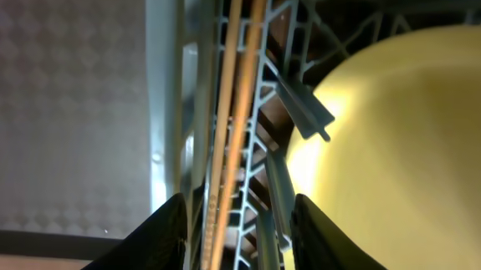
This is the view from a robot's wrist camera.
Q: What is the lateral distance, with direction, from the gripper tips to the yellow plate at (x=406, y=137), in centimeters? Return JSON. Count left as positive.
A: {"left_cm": -11.6}
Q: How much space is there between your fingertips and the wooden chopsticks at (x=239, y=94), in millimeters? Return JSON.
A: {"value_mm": 94}
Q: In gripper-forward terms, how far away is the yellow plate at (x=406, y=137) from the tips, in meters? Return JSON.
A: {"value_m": 0.091}
